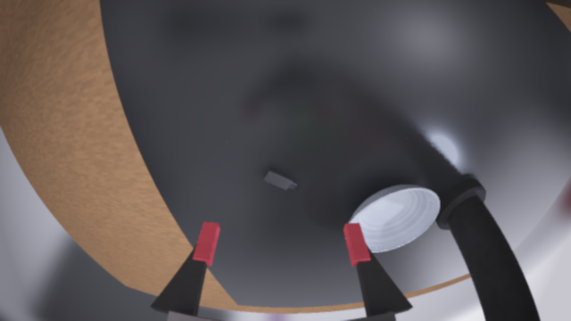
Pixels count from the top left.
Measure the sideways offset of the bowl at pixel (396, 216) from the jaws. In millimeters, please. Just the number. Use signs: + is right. 146
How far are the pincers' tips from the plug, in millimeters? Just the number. 77
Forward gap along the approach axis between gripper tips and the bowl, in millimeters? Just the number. 76
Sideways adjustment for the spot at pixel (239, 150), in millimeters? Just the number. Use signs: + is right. -39
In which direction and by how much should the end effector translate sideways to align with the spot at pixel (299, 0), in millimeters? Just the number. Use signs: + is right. 13
